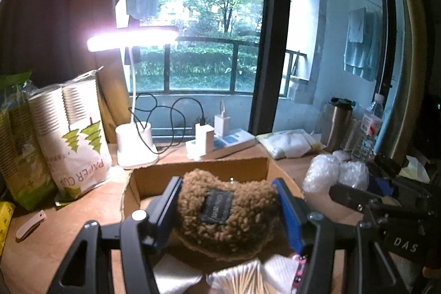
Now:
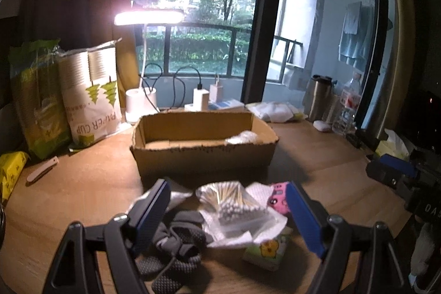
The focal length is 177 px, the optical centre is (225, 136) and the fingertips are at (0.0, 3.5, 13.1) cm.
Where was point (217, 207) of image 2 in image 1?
out of view
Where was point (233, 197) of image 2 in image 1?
[253, 287]
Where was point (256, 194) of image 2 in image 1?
[279, 273]
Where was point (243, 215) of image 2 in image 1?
out of view
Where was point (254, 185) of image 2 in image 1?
[275, 259]
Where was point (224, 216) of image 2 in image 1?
out of view
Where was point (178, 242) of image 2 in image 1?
out of view
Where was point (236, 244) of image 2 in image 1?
out of view
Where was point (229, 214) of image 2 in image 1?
out of view
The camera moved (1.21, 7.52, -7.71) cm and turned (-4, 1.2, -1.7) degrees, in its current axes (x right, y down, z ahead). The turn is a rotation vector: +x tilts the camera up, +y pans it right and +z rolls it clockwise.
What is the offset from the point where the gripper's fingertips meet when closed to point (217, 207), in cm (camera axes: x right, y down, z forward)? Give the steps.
Same point in image 1: out of view, so can't triangulate
Depth: about 21.3 cm
Right of the camera: about -1.0 cm
Down from the camera: about 9.0 cm
Offset = (right, down, depth) - fingertips = (-1.0, 9.0, 21.3) - (0.0, 3.5, 13.1) = (-1.0, 5.5, 8.2) cm
Between the fingers? no
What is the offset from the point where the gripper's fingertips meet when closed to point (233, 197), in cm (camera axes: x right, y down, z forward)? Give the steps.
Same point in image 1: (253, 287)
Lens distortion: too large to triangulate
Depth: about 23.1 cm
Right of the camera: about 1.1 cm
Down from the camera: about 8.3 cm
Offset = (right, down, depth) - fingertips = (1.1, 8.3, 23.1) - (0.0, 3.5, 13.1) = (1.1, 4.8, 10.0) cm
Between the fingers? no
